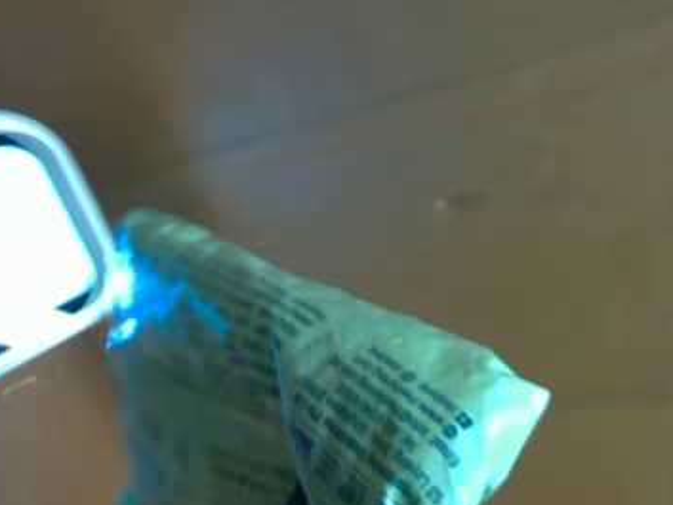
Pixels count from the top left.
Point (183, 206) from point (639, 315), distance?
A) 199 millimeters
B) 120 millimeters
A) 199 millimeters
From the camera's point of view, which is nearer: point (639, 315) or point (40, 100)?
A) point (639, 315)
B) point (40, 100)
A) point (639, 315)
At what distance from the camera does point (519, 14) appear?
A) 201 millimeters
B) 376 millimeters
A) 201 millimeters
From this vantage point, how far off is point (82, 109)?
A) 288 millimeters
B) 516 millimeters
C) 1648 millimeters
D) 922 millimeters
A) 288 millimeters
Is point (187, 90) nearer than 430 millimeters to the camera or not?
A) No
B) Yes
B) Yes
